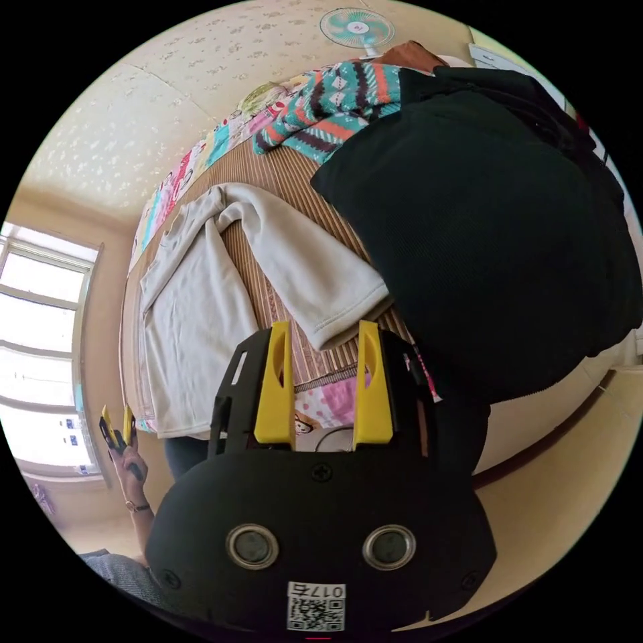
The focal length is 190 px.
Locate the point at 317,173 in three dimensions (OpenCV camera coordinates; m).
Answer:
(-0.009, -0.290, 0.279)

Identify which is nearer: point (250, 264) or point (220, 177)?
point (250, 264)

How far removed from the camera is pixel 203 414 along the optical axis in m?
0.345

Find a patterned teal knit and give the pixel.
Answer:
[335, 100]

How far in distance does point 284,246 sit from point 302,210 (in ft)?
0.343

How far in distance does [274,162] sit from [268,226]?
291 millimetres

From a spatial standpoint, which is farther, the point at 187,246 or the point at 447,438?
the point at 187,246

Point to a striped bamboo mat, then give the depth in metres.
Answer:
[281,174], 0.371 metres

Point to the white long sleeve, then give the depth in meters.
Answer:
[194, 301], 0.408 meters

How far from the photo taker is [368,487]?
1.59 inches

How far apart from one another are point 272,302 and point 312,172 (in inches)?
12.22

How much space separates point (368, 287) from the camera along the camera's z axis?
0.229 meters

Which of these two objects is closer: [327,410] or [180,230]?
[327,410]

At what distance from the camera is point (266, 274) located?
0.309 meters

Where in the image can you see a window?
(40, 348)

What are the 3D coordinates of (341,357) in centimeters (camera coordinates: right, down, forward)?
(2.7, 3.9, 25.5)

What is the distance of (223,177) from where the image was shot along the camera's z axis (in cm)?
48.8

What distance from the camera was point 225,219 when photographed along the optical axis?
40.7cm

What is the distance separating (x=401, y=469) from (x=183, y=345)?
52.5 centimetres

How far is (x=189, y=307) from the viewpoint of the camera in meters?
0.413

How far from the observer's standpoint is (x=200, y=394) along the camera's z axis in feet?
1.164

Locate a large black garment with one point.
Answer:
[495,234]
